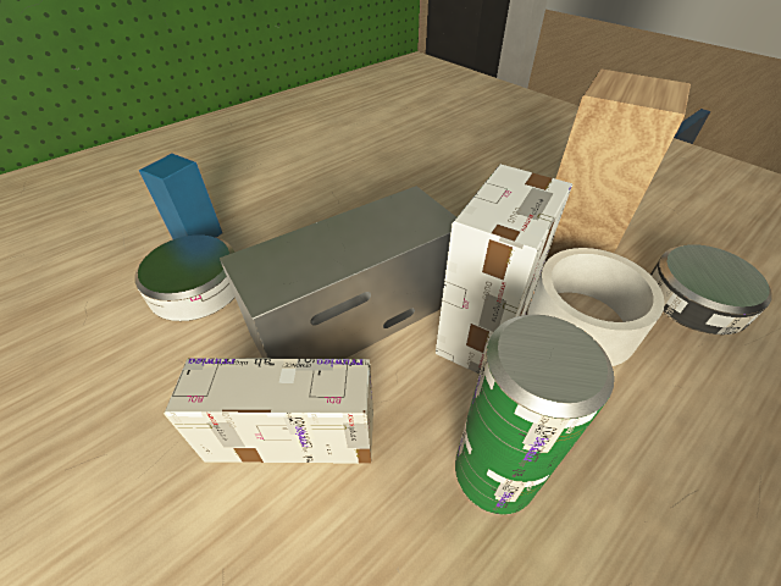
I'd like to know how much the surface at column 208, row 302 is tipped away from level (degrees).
~90 degrees
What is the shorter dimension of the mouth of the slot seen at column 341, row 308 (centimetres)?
~1.1 centimetres
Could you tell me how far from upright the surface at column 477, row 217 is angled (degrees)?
~90 degrees
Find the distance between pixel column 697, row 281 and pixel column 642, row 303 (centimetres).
~5.9 centimetres
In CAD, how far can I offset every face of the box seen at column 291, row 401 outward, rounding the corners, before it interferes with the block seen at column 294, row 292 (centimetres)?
~1.6 centimetres
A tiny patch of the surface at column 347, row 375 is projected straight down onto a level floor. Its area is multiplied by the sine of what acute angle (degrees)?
~90 degrees
